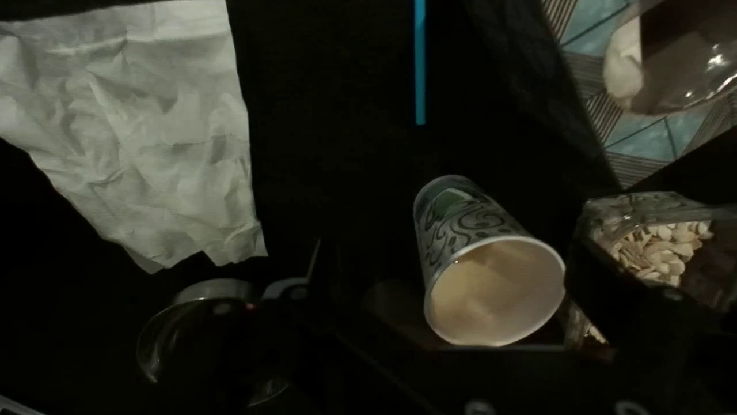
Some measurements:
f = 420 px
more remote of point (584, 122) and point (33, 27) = point (33, 27)
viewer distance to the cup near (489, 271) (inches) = 11.5
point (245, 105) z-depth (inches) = 11.6
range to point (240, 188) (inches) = 12.1
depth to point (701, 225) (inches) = 13.8
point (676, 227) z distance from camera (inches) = 13.8
